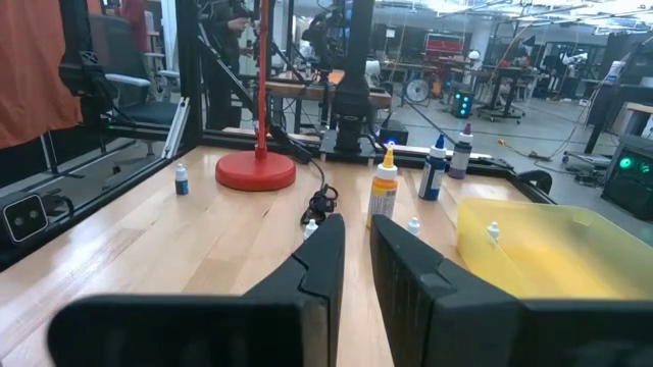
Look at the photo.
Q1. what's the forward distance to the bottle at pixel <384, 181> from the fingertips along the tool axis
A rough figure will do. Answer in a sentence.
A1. Moving straight along its axis, the tool tip reaches the level of the bottle at pixel <384, 181> after 0.33 metres.

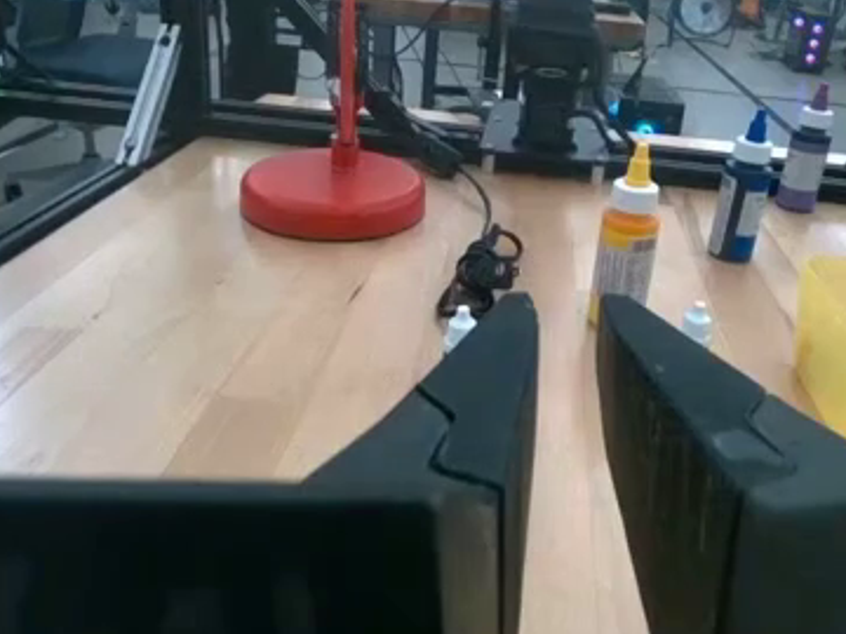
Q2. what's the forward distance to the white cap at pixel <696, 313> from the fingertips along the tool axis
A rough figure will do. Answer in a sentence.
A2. Moving straight along its axis, the tool tip reaches the level of the white cap at pixel <696, 313> after 0.34 metres.

